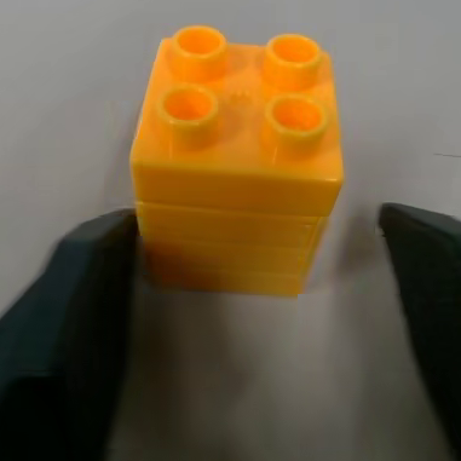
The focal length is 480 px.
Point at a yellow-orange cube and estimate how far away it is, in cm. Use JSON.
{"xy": [240, 167], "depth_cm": 7.4}
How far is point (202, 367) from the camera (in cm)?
9.0
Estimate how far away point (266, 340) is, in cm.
9.4
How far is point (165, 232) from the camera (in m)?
0.086
